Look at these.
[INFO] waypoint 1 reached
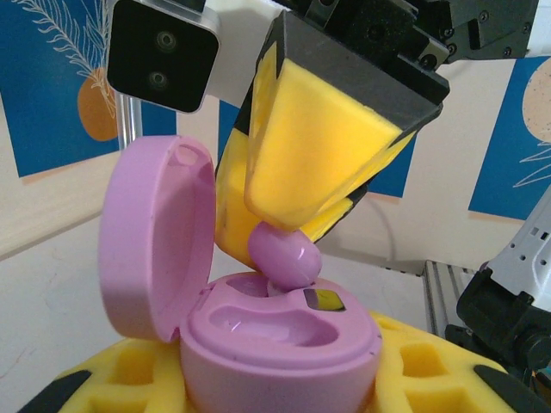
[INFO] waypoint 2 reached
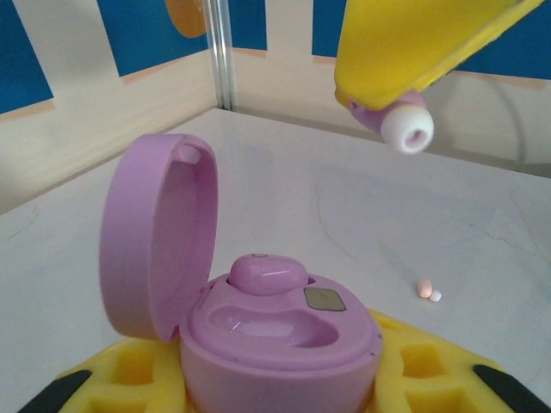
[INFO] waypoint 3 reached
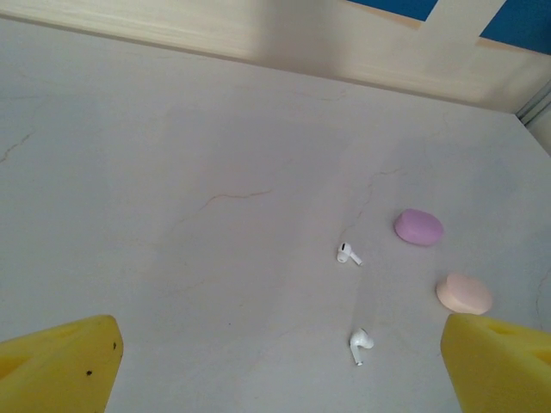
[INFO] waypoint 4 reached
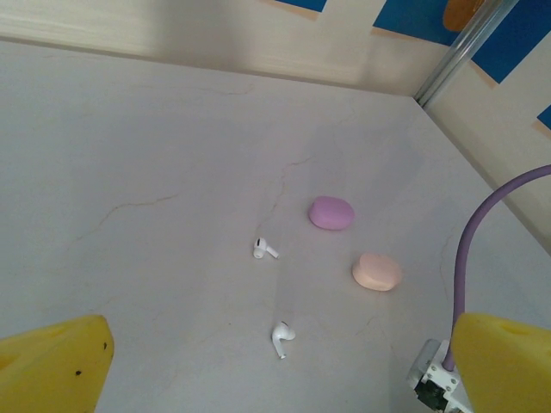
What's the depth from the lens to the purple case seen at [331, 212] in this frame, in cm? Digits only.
43.4
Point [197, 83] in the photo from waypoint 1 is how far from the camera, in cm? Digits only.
14.8
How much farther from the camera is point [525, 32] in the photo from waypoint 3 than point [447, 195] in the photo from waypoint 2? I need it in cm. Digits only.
13.8
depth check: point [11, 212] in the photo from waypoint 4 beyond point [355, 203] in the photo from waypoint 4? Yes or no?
no
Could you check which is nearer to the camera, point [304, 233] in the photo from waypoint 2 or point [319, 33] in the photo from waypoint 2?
point [304, 233] in the photo from waypoint 2
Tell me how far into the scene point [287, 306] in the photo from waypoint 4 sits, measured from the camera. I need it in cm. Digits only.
35.7
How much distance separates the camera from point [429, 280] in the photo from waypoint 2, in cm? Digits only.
37.1
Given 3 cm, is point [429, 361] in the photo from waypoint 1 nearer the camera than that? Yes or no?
no
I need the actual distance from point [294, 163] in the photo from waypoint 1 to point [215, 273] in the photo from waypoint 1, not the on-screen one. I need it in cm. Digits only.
55.0
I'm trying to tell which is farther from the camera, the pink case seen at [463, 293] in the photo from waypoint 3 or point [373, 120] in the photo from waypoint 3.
point [373, 120] in the photo from waypoint 3
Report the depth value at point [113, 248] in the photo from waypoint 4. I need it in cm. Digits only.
32.9
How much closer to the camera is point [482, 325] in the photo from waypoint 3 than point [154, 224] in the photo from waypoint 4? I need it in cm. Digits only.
28.1
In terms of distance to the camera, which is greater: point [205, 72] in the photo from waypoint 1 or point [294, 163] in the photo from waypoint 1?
point [205, 72] in the photo from waypoint 1
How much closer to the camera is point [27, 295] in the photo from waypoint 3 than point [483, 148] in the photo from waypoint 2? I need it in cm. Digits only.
35.4
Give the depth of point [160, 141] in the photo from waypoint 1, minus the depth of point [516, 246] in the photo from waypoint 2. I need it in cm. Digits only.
-34.7
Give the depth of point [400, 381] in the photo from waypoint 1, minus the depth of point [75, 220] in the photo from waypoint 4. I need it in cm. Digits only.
-27.6
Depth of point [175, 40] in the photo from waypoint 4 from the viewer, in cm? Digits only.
55.0
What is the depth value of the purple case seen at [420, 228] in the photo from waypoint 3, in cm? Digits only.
41.7
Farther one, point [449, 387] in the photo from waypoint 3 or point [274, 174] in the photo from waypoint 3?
point [274, 174] in the photo from waypoint 3
